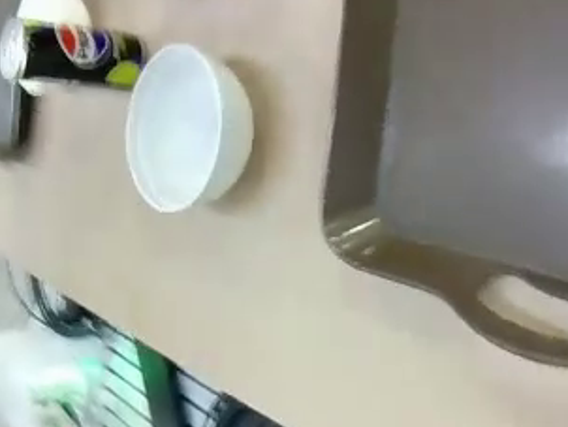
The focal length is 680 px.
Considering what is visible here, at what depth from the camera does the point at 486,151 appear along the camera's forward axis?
0.331 m

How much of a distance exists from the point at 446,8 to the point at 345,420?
24.3cm

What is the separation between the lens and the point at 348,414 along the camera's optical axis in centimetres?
39.9

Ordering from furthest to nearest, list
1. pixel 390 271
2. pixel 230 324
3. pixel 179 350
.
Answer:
pixel 179 350 > pixel 230 324 > pixel 390 271

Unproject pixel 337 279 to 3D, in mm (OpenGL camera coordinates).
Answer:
(33, -39, -410)

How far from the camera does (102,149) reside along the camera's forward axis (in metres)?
0.624

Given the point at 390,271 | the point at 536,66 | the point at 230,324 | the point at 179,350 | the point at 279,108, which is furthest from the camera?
the point at 179,350

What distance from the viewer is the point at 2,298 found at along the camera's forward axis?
10.963 ft

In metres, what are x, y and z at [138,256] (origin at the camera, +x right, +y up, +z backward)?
(-0.125, -0.037, -0.578)

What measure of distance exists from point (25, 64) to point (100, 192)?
0.541ft

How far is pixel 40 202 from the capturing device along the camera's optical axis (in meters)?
0.735

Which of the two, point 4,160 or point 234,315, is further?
point 4,160

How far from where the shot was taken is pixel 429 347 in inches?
14.15

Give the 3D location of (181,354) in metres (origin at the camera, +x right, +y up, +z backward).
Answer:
(-0.080, -0.112, -0.529)

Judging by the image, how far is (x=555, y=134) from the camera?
0.303m

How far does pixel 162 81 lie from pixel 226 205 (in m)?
0.102

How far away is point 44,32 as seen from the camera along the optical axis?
0.502 metres

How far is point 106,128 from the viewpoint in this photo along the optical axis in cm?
61.9

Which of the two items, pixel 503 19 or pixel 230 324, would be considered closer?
pixel 503 19

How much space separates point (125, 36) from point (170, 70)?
4.33 inches

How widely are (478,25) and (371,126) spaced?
0.084 metres

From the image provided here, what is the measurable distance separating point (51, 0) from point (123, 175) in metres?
0.204
